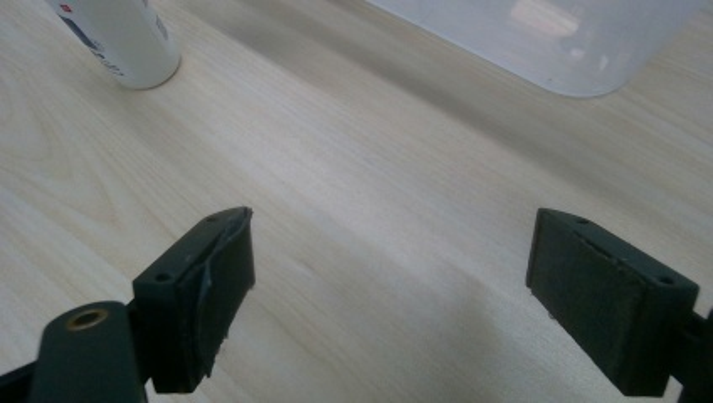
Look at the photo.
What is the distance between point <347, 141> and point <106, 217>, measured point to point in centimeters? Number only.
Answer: 9.7
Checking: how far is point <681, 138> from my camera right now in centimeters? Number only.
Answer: 14.8
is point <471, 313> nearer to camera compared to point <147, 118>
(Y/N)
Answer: Y.
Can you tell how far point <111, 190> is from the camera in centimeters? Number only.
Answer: 14.3
